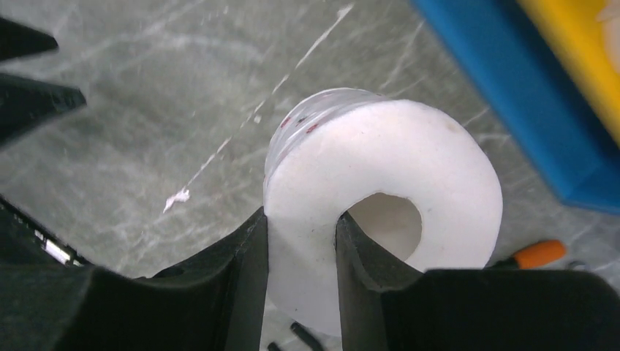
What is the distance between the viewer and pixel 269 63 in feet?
1.22

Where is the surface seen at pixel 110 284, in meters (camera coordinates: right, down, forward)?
(-0.025, 0.014, 0.039)

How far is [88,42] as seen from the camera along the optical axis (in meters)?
0.35

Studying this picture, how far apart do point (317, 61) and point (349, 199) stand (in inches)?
11.32

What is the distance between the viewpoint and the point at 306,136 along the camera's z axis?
0.392 ft

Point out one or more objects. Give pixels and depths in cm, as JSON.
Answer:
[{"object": "roll", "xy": [409, 161], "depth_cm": 12.4}]

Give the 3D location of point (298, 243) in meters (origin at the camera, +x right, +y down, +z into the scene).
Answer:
(-0.007, 0.029, 0.133)

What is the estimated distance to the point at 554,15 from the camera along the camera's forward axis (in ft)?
0.84

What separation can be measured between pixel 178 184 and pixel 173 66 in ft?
0.44

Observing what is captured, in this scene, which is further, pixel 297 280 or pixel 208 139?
pixel 208 139

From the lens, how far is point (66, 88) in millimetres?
207

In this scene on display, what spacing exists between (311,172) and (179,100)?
298 mm

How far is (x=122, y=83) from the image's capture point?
1.164 feet

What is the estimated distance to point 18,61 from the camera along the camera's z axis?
0.34 meters

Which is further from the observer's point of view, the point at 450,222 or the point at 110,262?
the point at 110,262

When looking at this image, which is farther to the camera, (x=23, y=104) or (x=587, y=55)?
(x=587, y=55)

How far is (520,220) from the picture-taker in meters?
0.42

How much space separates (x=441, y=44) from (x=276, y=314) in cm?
39.4
